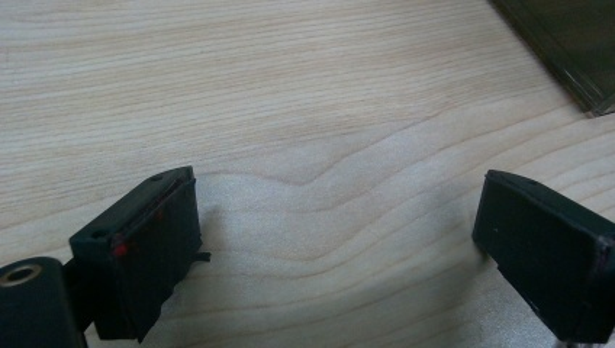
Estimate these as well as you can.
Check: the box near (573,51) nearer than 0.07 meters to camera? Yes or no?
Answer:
No
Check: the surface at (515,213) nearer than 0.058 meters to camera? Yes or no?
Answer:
No
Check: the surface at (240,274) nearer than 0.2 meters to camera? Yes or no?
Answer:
Yes
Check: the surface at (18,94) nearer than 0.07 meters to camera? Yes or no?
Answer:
No
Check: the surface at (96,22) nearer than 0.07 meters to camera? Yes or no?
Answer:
No
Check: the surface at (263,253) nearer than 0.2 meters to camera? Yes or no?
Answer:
Yes
